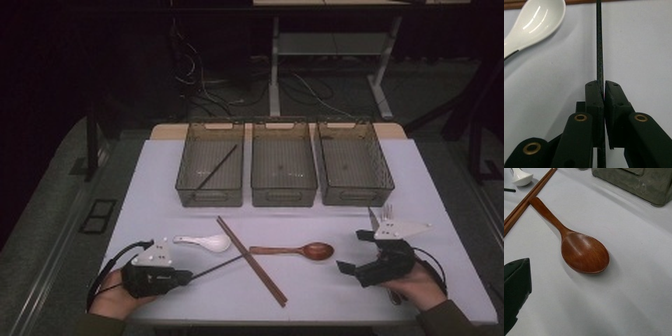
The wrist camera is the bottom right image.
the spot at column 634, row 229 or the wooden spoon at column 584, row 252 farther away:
the spot at column 634, row 229
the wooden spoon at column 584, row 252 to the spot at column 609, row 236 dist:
4.7 cm
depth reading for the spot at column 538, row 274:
16.1 cm
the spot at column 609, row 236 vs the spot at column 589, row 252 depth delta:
3.2 cm
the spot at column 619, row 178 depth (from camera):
22.8 cm
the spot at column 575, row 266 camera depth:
15.0 cm
